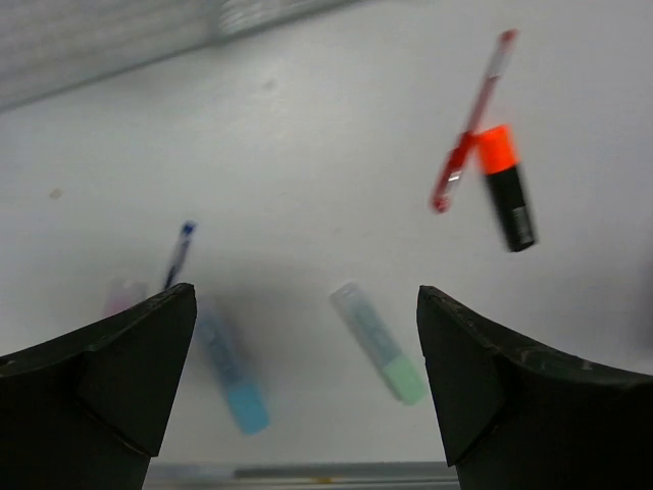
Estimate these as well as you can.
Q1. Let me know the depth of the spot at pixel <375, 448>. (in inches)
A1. Roughly 13.8 in from the viewpoint.

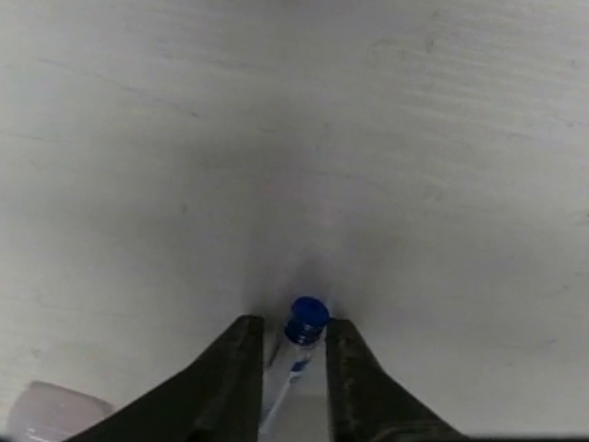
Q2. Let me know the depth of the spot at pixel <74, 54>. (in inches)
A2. Roughly 4.7 in from the viewpoint.

